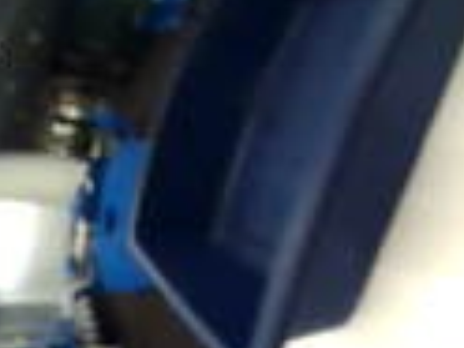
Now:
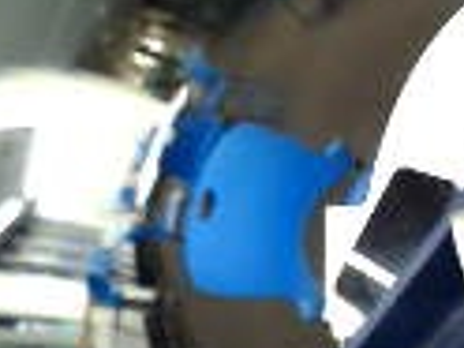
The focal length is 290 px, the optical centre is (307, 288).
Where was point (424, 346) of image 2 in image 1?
[221, 217]
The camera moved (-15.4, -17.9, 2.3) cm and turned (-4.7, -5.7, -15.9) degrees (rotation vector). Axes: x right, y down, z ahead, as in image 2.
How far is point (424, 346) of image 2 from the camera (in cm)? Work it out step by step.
In image 1: (221, 217)
Lens distortion: too large to triangulate
Depth ~ 27.8 cm
